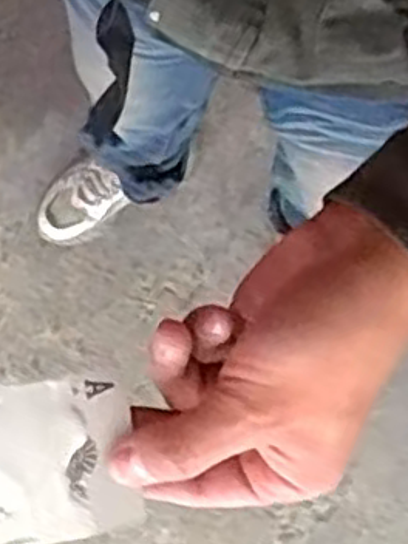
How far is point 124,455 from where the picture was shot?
32.5cm

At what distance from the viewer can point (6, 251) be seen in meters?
1.42

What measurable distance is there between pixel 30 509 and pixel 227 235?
1119mm

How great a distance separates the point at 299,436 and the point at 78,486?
8.0cm

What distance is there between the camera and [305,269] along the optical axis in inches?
12.84

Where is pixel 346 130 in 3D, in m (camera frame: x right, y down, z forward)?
(0.108, -0.107, 0.722)

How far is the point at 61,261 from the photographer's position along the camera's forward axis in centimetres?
141.8

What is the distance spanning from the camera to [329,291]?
0.31 metres

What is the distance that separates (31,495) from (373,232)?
0.485ft

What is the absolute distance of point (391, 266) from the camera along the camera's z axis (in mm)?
302

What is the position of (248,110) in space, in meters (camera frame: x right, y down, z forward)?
(0.067, -0.248, 1.450)

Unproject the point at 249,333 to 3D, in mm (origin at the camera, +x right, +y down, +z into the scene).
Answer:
(15, 21, 317)

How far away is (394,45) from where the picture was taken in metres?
0.50

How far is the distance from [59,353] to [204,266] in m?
0.26

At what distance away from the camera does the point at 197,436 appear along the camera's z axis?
1.014 ft

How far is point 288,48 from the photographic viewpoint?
1.623 ft

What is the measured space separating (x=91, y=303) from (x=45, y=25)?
1.451ft
